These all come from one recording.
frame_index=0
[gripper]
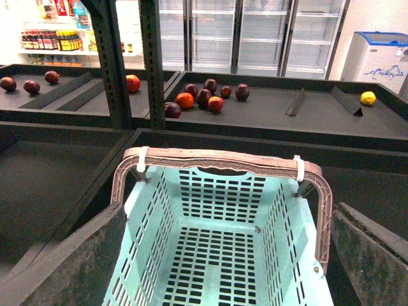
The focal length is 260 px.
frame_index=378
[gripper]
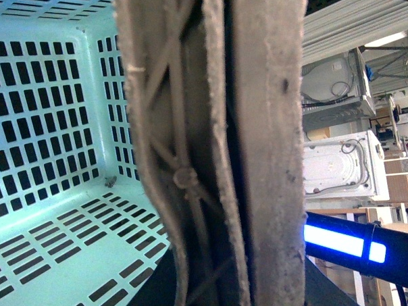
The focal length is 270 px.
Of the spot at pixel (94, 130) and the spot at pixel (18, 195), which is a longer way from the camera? I'd go with the spot at pixel (94, 130).
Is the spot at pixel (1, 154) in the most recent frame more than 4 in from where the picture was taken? yes
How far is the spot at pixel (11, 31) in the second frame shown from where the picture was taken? It's 5.6 in away.
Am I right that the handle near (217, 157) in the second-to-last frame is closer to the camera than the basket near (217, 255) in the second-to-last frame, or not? yes
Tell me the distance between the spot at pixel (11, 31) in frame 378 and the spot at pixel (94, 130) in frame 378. About 2.8 in apart.
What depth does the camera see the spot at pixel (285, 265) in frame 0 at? Approximately 15.8 in.
